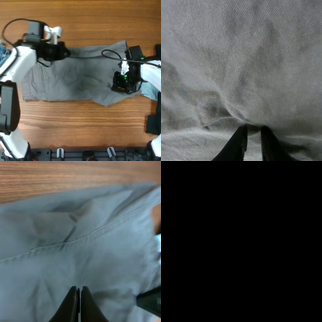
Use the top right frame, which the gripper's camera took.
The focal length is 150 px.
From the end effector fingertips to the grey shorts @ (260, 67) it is 0.046 m.
